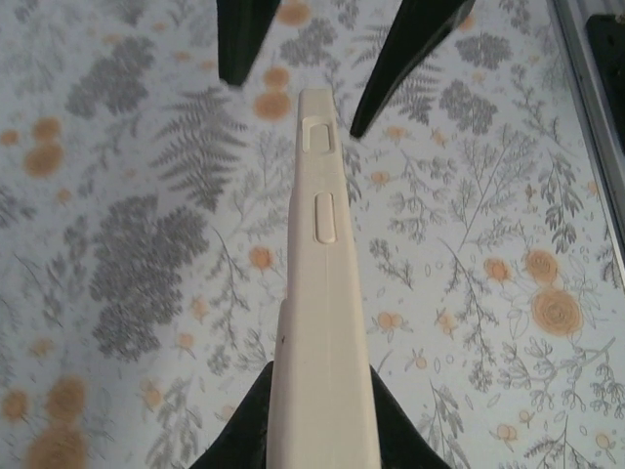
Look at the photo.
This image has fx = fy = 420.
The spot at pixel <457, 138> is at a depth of 42.3 cm.
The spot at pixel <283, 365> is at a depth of 6.8 cm.
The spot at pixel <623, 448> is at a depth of 30.1 cm.
